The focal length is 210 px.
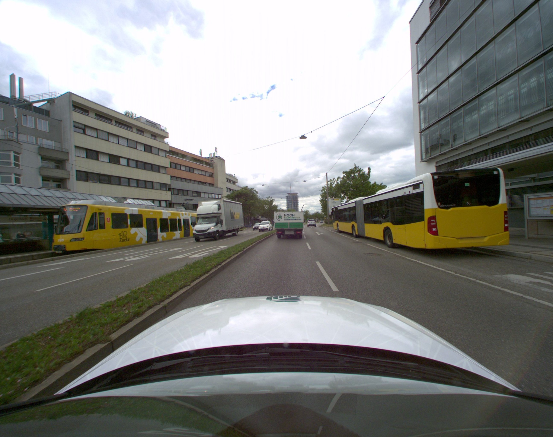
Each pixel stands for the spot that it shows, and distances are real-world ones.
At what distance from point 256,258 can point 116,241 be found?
1363 cm

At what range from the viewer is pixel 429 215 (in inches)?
283

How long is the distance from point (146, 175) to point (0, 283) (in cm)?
4296

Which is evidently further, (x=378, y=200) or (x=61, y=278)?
(x=378, y=200)

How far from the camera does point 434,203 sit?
7.08 meters

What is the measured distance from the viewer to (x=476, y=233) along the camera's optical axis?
6982 millimetres

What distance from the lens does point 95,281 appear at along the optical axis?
5.77 meters

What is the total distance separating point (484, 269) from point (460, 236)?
153 centimetres

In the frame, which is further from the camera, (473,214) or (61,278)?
(473,214)

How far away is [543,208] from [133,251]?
70.1 ft

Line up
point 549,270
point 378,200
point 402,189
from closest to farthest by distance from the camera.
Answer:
point 549,270, point 402,189, point 378,200

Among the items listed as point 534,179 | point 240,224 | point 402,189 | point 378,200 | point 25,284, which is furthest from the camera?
point 240,224

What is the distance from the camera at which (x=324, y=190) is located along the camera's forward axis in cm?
4468

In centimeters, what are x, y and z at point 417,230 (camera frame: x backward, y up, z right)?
(-789, -49, 524)

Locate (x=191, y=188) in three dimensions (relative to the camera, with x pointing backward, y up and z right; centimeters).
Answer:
(-5995, 813, -2569)

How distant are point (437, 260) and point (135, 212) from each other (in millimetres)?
20677

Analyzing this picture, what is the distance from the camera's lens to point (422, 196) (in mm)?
7289

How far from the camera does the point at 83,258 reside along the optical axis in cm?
1111

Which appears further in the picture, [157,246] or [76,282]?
[157,246]

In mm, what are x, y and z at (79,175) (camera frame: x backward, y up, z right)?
(-33148, 6682, -32183)

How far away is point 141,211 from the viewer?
18.3 m

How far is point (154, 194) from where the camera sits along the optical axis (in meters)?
44.4

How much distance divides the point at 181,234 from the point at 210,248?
1494 cm
